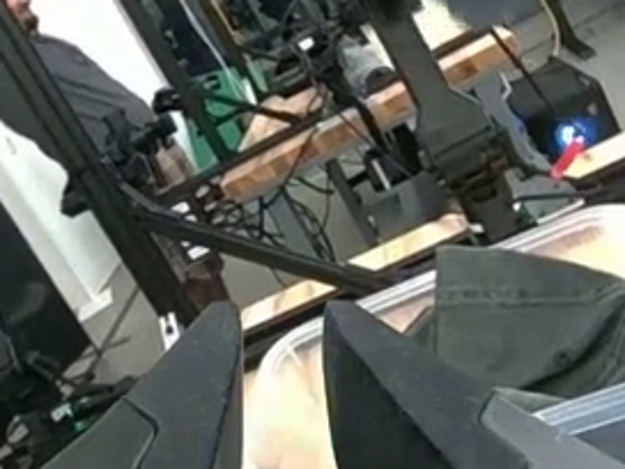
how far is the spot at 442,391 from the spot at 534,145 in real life 249.4 centimeters
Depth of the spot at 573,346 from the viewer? 46.3 centimeters
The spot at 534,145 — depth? 246.2 centimeters
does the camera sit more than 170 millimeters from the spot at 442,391 No
